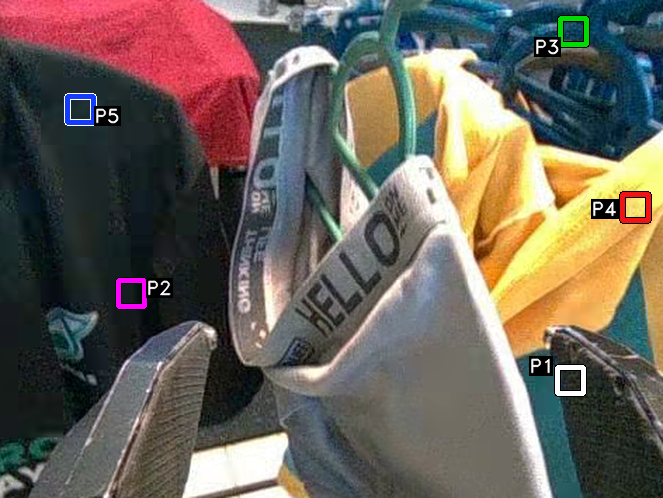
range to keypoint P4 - 20.1 centimeters
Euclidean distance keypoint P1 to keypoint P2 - 32.0 centimeters
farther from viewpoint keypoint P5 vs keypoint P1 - Keypoint P5
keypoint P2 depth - 37.0 centimeters
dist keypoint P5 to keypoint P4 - 27.5 centimeters
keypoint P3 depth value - 27.4 centimeters
